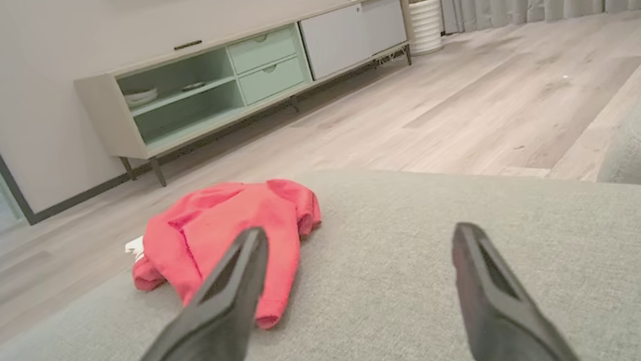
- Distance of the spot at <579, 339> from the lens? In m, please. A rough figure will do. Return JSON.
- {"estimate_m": 0.2}
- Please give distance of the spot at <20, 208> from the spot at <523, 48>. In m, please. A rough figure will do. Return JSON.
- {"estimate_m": 2.8}
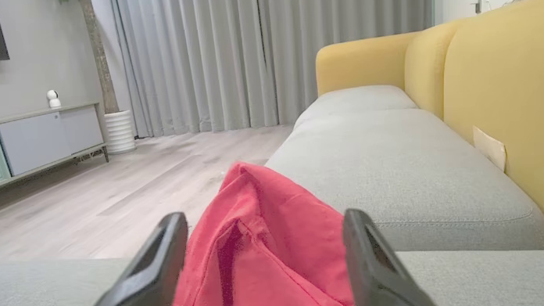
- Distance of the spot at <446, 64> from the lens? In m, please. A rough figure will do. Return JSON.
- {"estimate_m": 1.5}
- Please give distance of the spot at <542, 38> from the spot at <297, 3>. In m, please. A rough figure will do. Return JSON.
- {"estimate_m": 3.2}
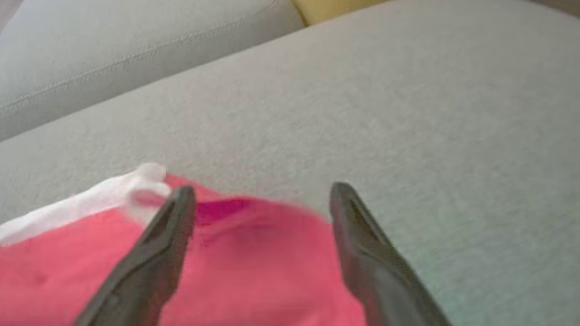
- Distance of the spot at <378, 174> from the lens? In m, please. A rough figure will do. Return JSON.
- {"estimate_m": 0.2}
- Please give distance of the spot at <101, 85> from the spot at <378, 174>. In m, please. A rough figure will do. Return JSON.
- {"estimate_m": 0.4}
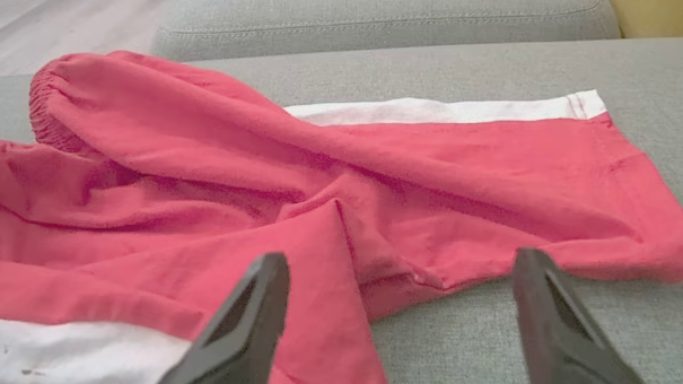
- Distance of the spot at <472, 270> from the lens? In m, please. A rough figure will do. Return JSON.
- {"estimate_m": 0.2}
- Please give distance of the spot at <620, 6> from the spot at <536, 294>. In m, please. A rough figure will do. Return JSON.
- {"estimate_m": 0.7}
